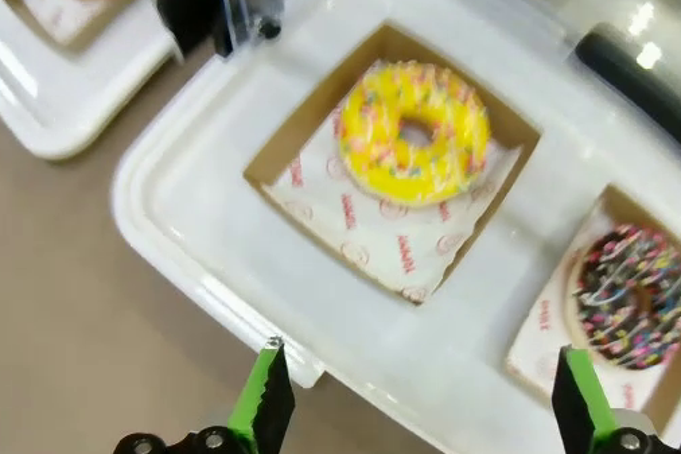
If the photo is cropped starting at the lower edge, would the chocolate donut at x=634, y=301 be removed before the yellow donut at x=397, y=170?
yes
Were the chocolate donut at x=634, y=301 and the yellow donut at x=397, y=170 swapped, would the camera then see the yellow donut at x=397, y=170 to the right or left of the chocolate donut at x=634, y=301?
right
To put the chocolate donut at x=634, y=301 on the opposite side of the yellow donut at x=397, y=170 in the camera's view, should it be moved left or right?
left
